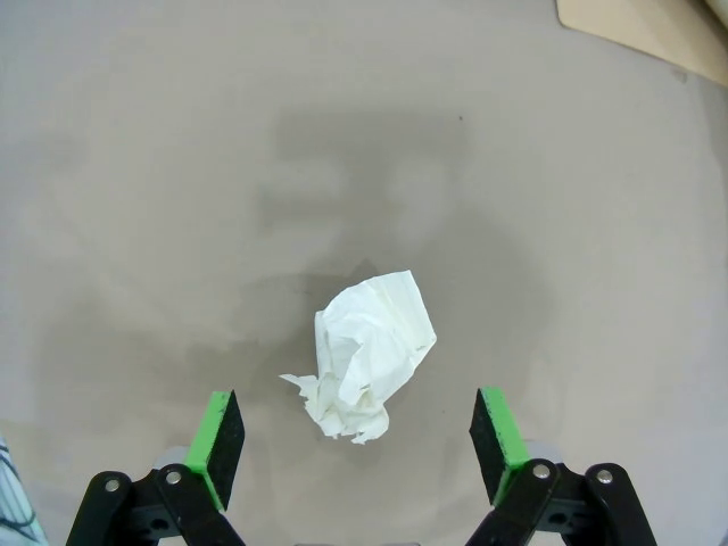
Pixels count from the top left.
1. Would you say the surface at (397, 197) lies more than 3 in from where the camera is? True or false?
True.
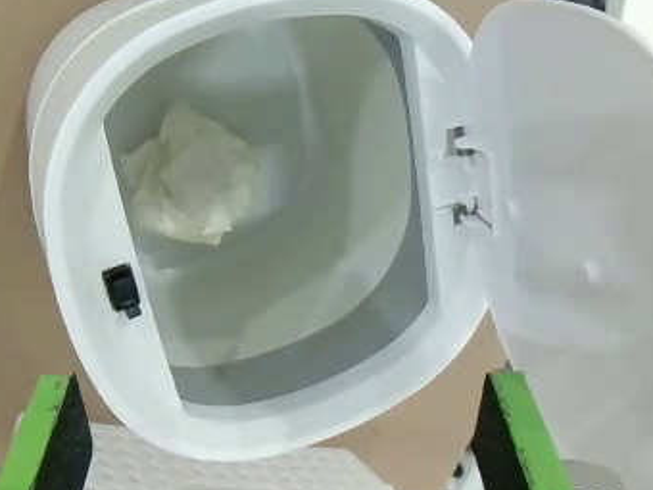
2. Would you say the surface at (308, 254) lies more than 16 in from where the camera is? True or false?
False.
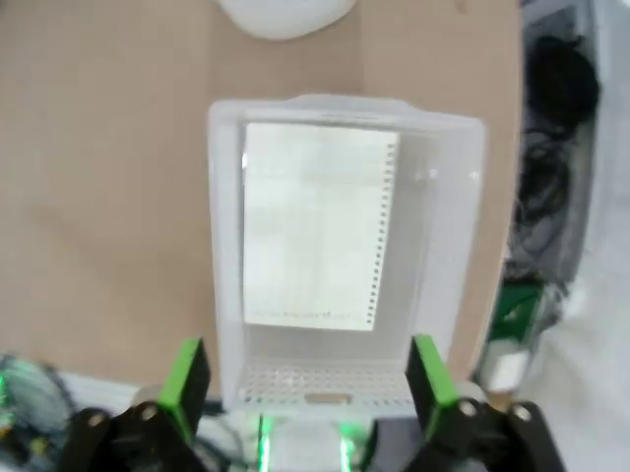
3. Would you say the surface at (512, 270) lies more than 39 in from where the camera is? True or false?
True.
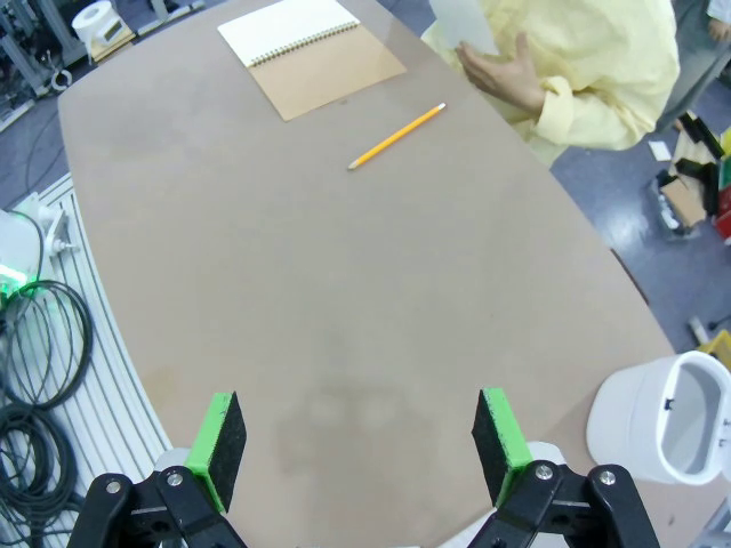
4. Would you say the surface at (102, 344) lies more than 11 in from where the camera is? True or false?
True.
